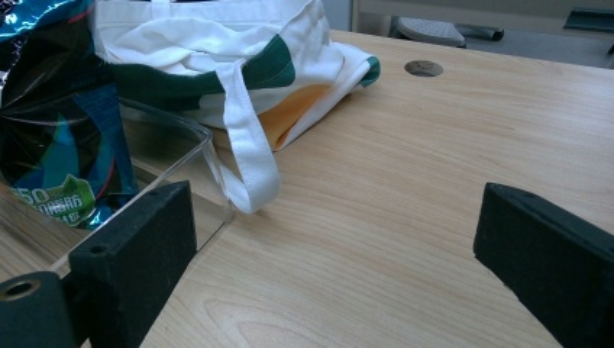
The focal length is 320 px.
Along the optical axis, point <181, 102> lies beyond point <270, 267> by 8.2 cm.
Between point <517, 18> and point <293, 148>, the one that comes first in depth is point <293, 148>.
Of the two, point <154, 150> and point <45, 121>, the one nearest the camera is point <45, 121>.
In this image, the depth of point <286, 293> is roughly 20.3 cm.
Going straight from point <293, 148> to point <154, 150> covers 14.1 cm.
